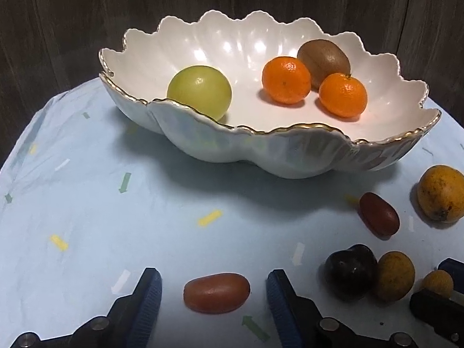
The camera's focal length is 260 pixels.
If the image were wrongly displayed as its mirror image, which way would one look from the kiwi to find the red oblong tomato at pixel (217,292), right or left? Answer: right
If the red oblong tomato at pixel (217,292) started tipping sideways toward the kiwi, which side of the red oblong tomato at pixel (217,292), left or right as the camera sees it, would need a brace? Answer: right
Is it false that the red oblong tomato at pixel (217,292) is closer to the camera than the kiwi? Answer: no
